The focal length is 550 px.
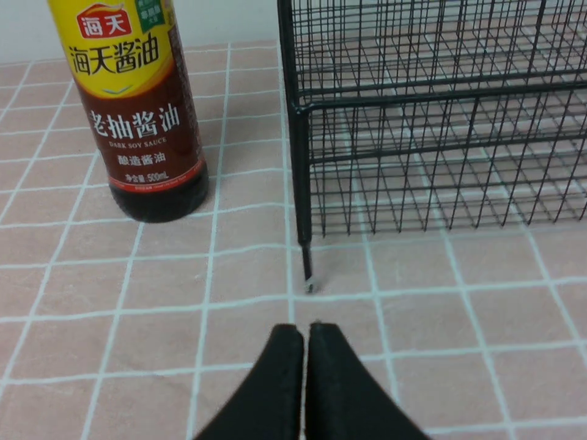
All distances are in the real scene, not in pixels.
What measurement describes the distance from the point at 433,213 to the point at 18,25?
44.8 centimetres

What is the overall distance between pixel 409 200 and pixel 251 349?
0.520 ft

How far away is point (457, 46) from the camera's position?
0.553 metres

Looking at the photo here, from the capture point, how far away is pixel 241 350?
29.0cm

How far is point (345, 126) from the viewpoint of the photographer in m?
0.450

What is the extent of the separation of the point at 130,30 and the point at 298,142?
4.14 inches

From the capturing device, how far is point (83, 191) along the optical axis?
0.399 metres

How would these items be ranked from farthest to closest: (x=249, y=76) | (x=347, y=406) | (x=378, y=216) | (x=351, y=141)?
1. (x=249, y=76)
2. (x=351, y=141)
3. (x=378, y=216)
4. (x=347, y=406)

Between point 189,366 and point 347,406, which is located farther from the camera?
point 189,366

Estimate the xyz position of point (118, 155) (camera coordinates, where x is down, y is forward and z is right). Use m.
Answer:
(-0.039, 0.332, -0.105)

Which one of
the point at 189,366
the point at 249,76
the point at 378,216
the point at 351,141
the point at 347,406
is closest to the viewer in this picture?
the point at 347,406

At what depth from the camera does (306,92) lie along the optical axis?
474 millimetres

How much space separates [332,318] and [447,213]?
11.9 centimetres

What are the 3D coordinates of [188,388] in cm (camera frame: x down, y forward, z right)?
(8.4, 27.3, -5.2)

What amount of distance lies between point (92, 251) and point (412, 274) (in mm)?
199

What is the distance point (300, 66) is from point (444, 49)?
5.64 inches

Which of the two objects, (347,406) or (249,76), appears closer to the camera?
(347,406)

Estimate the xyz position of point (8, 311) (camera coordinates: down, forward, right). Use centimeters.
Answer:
(5.2, 31.3, -16.1)

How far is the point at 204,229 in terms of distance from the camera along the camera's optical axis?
0.364m

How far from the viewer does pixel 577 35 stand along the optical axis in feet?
1.802

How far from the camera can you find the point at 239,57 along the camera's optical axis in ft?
1.839

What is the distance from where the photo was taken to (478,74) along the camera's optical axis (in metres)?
0.503

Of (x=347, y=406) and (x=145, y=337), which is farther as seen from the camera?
(x=145, y=337)
